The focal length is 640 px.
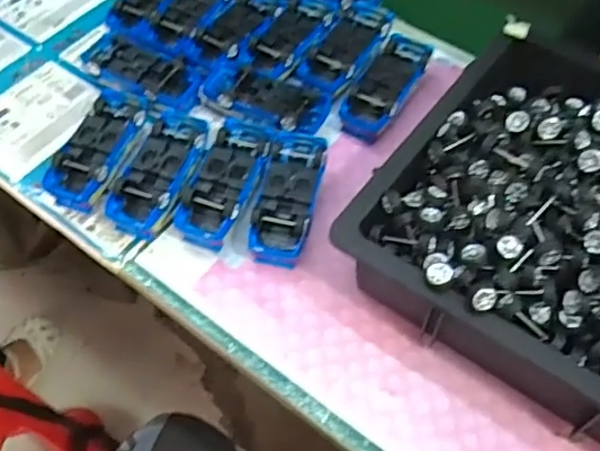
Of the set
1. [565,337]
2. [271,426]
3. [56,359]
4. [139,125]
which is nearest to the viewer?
[565,337]

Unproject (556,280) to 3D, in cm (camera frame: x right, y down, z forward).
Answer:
(18.6, 3.9, 46.1)

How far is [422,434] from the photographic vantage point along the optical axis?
49.6 centimetres

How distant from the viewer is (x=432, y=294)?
1.530 ft

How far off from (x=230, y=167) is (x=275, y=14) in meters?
0.247

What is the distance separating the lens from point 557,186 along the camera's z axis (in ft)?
1.542

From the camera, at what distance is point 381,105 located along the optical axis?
2.193 ft

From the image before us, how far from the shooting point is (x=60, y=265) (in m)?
1.404

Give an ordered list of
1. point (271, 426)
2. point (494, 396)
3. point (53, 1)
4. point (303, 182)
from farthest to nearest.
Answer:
point (271, 426), point (53, 1), point (303, 182), point (494, 396)

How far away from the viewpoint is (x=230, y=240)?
59.3 centimetres

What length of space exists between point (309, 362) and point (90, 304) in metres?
0.991

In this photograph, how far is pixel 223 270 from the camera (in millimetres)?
578

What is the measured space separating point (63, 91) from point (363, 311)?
42.4 centimetres

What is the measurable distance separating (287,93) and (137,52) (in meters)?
0.175

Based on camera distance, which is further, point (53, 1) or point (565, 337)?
point (53, 1)

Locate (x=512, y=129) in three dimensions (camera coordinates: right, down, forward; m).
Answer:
(0.179, -0.081, 0.538)

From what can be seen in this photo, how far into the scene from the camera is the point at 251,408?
1198 mm

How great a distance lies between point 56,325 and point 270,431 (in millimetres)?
525

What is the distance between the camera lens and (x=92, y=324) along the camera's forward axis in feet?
4.548

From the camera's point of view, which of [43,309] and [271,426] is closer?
[271,426]

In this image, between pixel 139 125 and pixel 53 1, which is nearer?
pixel 139 125

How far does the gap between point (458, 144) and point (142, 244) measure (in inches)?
11.74

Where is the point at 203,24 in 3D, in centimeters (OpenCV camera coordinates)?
(-11.1, -23.1, 73.1)
